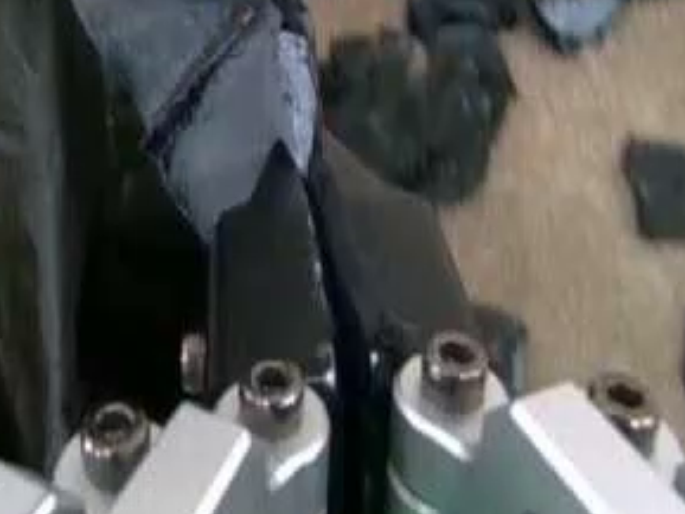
The camera depth at the surface at (501, 117) is 0.606 meters.
In camera coordinates, the surface at (283, 425) has a depth of 0.087 meters.
In camera coordinates, the surface at (155, 498) has a depth of 0.072 meters.
